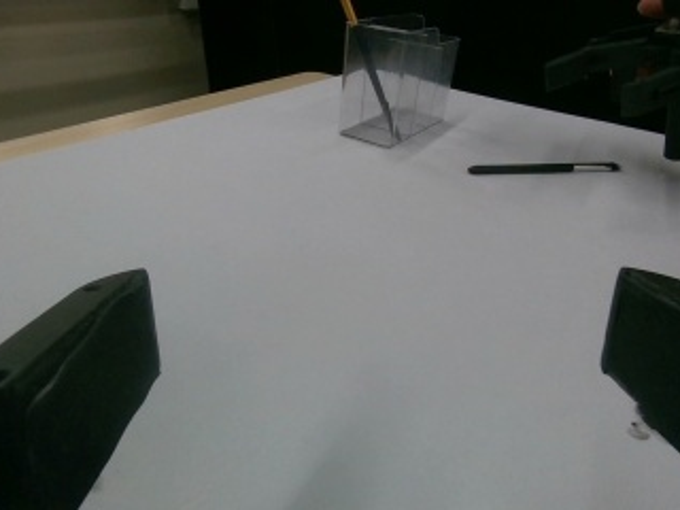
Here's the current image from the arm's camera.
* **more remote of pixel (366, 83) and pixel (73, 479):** pixel (366, 83)
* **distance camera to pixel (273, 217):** 12.1 inches
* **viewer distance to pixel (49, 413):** 2.2 inches
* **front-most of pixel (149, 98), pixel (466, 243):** pixel (466, 243)
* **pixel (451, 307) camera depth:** 9.6 inches
